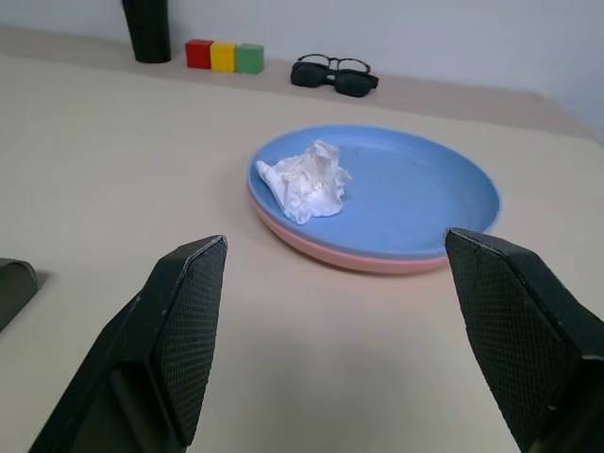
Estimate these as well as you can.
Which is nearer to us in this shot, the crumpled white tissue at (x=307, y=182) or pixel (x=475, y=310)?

pixel (x=475, y=310)

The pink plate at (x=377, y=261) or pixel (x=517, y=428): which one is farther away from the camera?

pink plate at (x=377, y=261)

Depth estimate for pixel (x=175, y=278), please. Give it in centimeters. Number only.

7.0

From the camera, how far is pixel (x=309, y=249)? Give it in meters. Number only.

0.238

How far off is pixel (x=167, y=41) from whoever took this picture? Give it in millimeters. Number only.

664

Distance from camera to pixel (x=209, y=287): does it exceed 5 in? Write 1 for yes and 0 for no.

0

